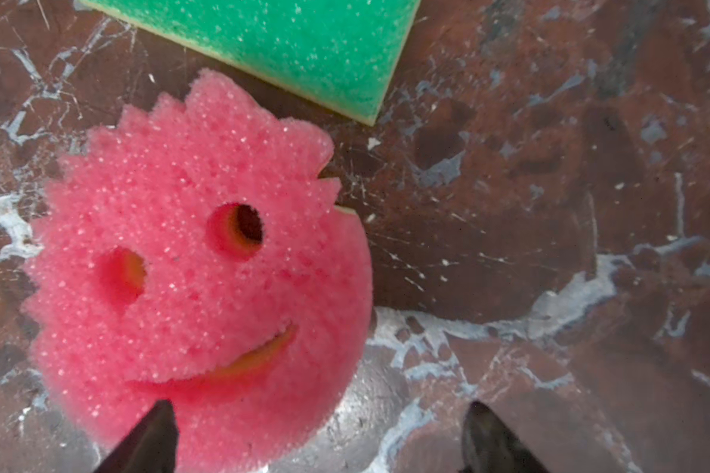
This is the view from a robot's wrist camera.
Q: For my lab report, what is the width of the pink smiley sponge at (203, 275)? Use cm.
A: 10.1
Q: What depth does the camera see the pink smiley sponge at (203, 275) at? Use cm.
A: 11.5
